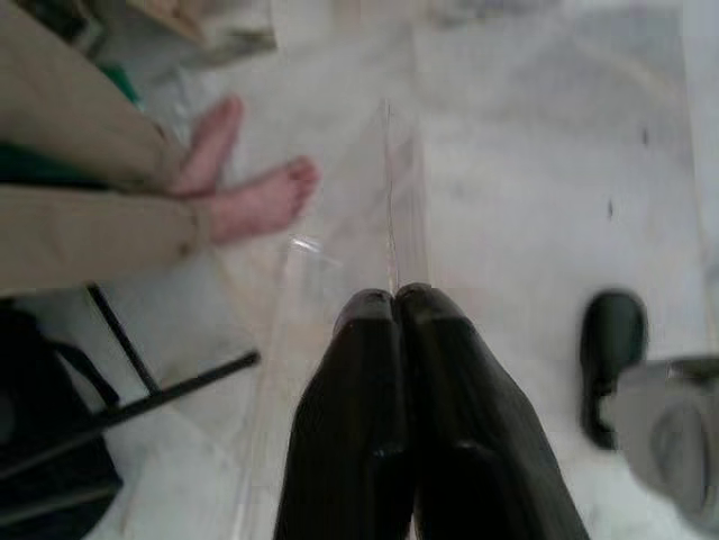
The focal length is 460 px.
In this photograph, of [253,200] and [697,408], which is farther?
[253,200]

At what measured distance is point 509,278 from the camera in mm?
620

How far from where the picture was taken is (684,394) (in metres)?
0.270

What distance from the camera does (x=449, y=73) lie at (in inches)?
25.76

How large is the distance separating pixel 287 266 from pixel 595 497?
21.77 inches

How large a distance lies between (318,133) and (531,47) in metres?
0.336

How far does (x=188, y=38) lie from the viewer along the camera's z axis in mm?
813

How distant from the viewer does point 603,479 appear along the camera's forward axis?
0.573 metres

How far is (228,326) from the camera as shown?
2.677 feet

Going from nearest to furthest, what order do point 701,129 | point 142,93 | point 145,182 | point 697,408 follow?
point 697,408 < point 701,129 < point 145,182 < point 142,93

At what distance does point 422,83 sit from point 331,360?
0.671 meters

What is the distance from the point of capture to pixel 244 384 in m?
0.803

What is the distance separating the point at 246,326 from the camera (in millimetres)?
800

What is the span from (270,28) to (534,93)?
18.21 inches

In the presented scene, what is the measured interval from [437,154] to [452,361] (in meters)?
0.626

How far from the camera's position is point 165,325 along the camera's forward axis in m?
0.875

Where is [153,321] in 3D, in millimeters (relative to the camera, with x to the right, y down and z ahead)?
(-407, 104, 887)

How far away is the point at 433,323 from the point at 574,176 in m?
0.597

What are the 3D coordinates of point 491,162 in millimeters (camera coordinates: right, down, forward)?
(181, -147, 629)

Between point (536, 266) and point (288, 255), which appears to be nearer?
point (536, 266)

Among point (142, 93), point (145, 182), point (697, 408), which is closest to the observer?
point (697, 408)

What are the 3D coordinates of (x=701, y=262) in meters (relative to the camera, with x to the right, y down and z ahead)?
(0.411, -0.007, 0.543)

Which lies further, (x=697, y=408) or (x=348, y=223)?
(x=348, y=223)
